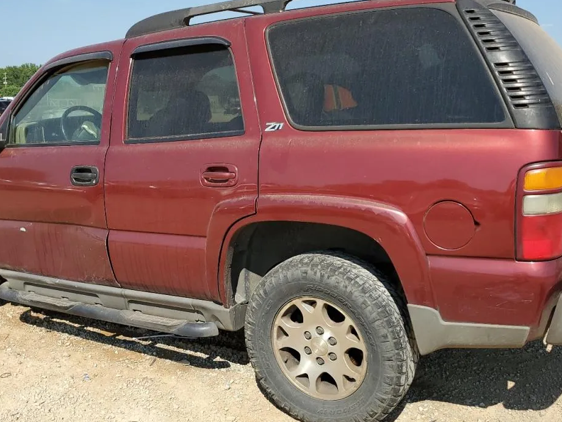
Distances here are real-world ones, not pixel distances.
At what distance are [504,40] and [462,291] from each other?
1.05 metres

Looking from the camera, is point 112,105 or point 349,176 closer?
point 349,176

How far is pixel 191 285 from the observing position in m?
3.27

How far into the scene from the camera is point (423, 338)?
8.84ft

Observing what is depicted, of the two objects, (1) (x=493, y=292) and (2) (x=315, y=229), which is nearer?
(1) (x=493, y=292)

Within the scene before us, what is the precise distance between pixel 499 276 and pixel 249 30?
5.64ft

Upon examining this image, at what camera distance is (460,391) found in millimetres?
3385

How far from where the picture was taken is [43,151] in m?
3.77

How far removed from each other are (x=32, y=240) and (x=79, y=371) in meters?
0.88

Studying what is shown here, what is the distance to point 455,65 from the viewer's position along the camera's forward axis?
8.41 ft

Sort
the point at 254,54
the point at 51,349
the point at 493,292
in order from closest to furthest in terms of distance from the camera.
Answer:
the point at 493,292 < the point at 254,54 < the point at 51,349

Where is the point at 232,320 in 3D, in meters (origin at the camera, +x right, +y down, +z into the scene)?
(-0.26, 0.58, 3.24)

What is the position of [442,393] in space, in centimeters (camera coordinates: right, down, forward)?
(88, 99, 337)

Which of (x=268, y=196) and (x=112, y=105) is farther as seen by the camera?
(x=112, y=105)

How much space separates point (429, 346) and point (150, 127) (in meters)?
1.89

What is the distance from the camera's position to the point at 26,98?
407cm

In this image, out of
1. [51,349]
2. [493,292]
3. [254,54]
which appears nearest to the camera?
[493,292]

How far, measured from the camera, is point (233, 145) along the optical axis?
3.03 meters

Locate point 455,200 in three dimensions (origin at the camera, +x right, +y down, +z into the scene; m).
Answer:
(0.70, -0.04, 2.47)

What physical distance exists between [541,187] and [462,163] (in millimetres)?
308

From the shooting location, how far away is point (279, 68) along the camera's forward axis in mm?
3016

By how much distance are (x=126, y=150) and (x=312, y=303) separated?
1375mm

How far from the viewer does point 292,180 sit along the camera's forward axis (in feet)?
9.30
